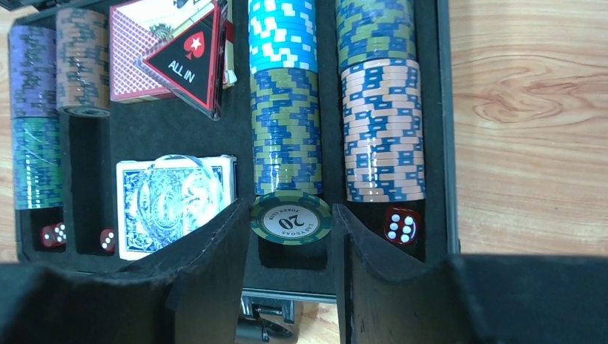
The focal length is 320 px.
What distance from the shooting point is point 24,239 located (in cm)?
25.8

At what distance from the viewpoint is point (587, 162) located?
0.18m

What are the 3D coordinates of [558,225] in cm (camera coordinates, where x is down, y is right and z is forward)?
(3.1, 14.9, 18.5)

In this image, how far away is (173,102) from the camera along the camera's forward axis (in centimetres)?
20.5

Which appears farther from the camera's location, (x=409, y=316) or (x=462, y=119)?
(x=462, y=119)

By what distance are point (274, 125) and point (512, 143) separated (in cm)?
14.4

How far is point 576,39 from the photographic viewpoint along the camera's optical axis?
180 mm

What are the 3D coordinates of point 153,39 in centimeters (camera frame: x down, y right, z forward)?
(-8.4, -9.6, 20.0)

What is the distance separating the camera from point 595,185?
0.18 meters

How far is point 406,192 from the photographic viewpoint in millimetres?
149

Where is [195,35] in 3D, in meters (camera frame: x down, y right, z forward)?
(-0.079, -0.062, 0.181)

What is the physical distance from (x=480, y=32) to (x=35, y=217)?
358mm

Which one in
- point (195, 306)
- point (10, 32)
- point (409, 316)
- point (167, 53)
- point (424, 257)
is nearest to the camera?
point (409, 316)

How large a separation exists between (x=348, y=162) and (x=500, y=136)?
0.10 metres

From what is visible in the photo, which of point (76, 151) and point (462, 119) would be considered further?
point (76, 151)

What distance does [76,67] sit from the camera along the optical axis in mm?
214

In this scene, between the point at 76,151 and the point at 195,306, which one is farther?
the point at 76,151

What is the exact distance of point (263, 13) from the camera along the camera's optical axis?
16.7cm

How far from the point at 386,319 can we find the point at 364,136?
106mm

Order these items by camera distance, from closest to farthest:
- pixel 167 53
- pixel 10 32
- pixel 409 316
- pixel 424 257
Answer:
pixel 409 316
pixel 424 257
pixel 167 53
pixel 10 32

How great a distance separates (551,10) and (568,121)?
0.07 m

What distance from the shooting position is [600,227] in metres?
0.18

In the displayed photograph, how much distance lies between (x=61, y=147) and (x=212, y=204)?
146 millimetres
